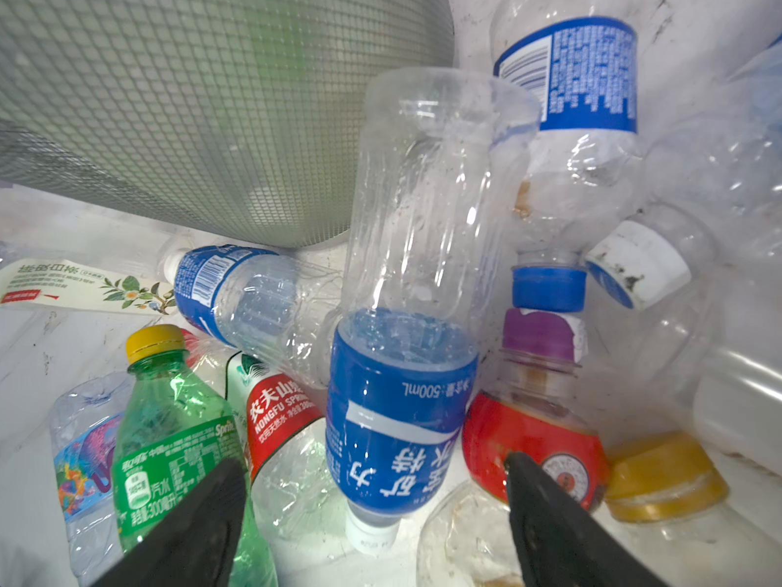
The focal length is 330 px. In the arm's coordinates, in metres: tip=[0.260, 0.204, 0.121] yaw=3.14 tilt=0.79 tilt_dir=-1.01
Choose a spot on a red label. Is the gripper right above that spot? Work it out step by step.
Red label: pixel (502, 432)
Where the gripper would land: (418, 435)
Offset right in the image: about 0.029 m
Offset up in the image: about 0.001 m
Image right, in the arm's axes = (cos(yaw), sin(yaw)) = (cos(3.14), sin(3.14)) = (-1.000, 0.002)
Image up, in the arm's axes = (-sin(yaw), cos(yaw)) = (-0.002, -1.000)
Move = offset right * image right + offset up * image up = 0.029 * (-1.000, 0.002) + 0.001 * (-0.002, -1.000) = (-0.029, -0.001) m
New position = tip + move = (0.260, 0.204) + (-0.029, -0.001) = (0.231, 0.203) m
Distance to move = sqrt((-0.029)^2 + (-0.001)^2) = 0.029 m
Lined up (within 0.02 m)? 0.029 >= 0.02, so no
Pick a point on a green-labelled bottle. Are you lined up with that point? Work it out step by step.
Green-labelled bottle: pixel (177, 436)
Where the gripper would land: (418, 435)
Offset right in the image: about -0.118 m
Offset up in the image: about -0.007 m
Image right, in the arm's axes = (cos(yaw), sin(yaw)) = (cos(3.14), sin(3.14)) = (-1.000, 0.002)
Image up, in the arm's axes = (-sin(yaw), cos(yaw)) = (-0.002, -1.000)
Move = offset right * image right + offset up * image up = -0.118 * (-1.000, 0.002) + (-0.007) * (-0.002, -1.000) = (0.118, 0.007) m
New position = tip + move = (0.260, 0.204) + (0.118, 0.007) = (0.378, 0.211) m
Distance to move = sqrt(0.118^2 + 0.007^2) = 0.118 m
Lined up (within 0.02 m)? 0.118 >= 0.02, so no
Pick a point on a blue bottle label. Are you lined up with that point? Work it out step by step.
Blue bottle label: pixel (207, 263)
Where the gripper would land: (418, 435)
Offset right in the image: about -0.132 m
Offset up in the image: about 0.080 m
Image right, in the arm's axes = (cos(yaw), sin(yaw)) = (cos(3.14), sin(3.14)) = (-1.000, 0.002)
Image up, in the arm's axes = (-sin(yaw), cos(yaw)) = (-0.002, -1.000)
Move = offset right * image right + offset up * image up = -0.132 * (-1.000, 0.002) + 0.080 * (-0.002, -1.000) = (0.132, -0.080) m
New position = tip + move = (0.260, 0.204) + (0.132, -0.080) = (0.392, 0.124) m
Distance to move = sqrt(0.132^2 + (-0.080)^2) = 0.154 m
Lined up (within 0.02 m)? 0.154 >= 0.02, so no
